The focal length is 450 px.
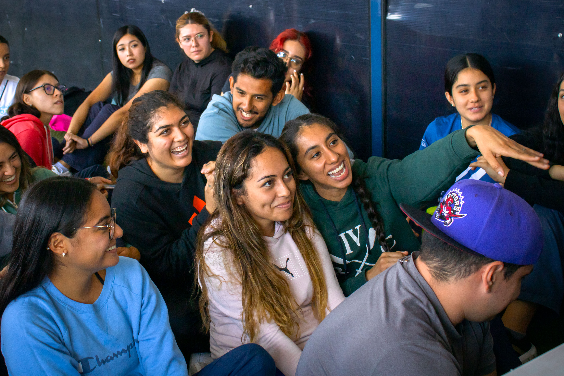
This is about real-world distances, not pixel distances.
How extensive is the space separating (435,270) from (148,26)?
4.13 m

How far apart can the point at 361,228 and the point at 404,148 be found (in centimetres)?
133

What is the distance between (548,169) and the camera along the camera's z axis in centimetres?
191

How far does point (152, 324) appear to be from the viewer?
139cm

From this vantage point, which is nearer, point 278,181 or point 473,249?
point 473,249

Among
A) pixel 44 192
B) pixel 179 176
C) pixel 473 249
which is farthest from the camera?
pixel 179 176

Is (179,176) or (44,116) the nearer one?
(179,176)

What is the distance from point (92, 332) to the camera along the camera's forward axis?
129 centimetres

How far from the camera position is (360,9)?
2.82 m

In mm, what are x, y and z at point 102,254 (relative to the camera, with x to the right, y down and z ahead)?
(-513, 189, 1290)

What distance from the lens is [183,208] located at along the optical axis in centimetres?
207

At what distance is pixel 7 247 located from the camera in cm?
178

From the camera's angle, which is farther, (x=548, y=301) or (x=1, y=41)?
(x=1, y=41)

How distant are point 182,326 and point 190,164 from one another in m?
0.78

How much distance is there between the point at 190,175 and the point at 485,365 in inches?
56.5

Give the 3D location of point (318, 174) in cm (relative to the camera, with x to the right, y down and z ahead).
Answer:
(14, -5, 176)

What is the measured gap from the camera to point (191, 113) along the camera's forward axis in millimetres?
3441

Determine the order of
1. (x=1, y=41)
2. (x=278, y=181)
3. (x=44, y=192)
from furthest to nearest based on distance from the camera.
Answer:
(x=1, y=41) → (x=278, y=181) → (x=44, y=192)

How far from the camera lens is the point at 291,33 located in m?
3.08

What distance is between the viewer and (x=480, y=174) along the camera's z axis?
226cm

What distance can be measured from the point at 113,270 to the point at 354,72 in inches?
84.6

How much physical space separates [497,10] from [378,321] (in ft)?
6.62

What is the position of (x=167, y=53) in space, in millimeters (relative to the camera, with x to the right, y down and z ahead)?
(-1090, -1284, 4320)
